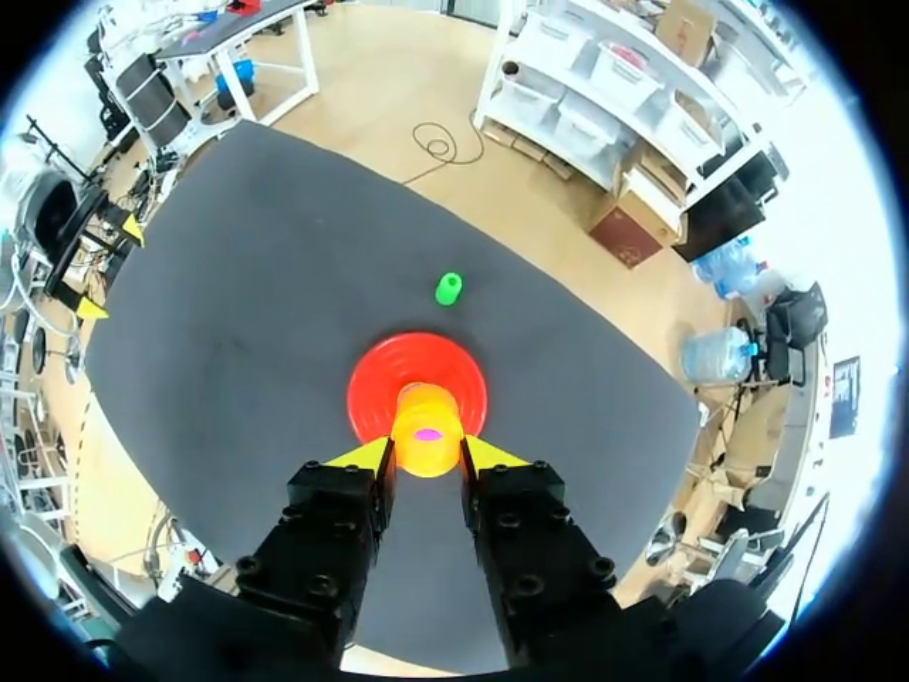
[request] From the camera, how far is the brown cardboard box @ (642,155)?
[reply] 97.6 cm.
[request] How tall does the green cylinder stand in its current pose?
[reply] 5.3 cm.
